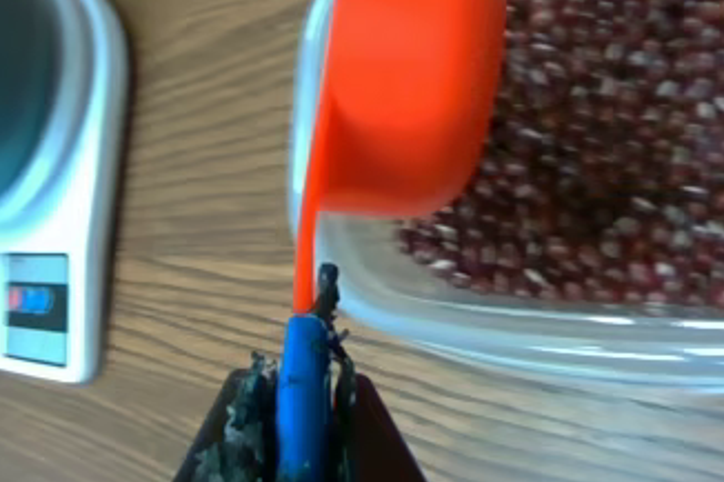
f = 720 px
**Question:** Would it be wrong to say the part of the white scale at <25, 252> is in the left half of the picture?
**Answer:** no

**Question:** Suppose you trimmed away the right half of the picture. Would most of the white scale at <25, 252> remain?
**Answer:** yes

